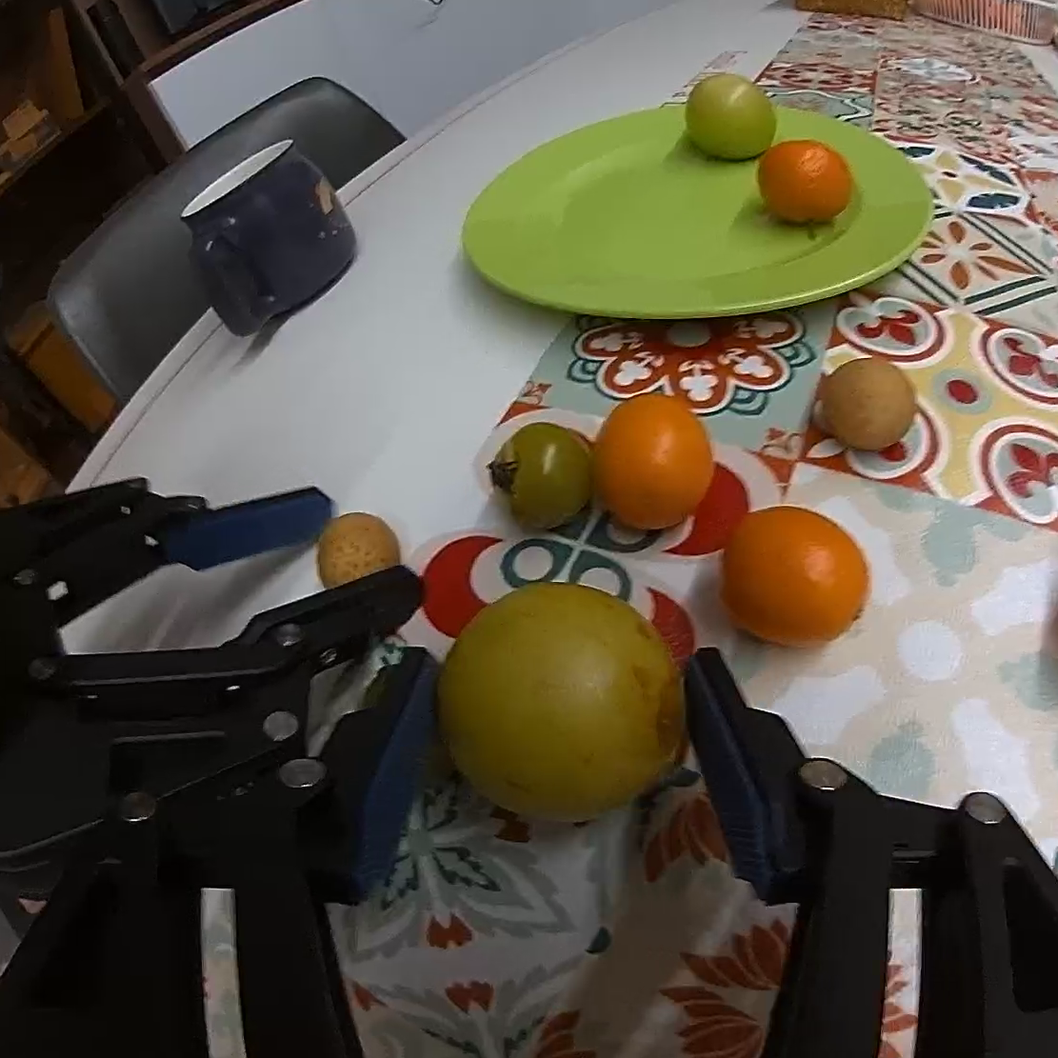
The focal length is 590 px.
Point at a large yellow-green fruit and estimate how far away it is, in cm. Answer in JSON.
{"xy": [565, 701], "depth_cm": 9.8}
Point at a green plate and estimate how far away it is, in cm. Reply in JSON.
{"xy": [610, 249], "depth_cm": 24.1}
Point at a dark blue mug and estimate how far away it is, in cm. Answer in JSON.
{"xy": [272, 239], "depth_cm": 26.6}
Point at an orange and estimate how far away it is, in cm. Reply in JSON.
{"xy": [803, 179], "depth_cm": 19.5}
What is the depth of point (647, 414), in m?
0.149
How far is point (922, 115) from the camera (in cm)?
28.4
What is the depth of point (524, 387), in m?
0.210
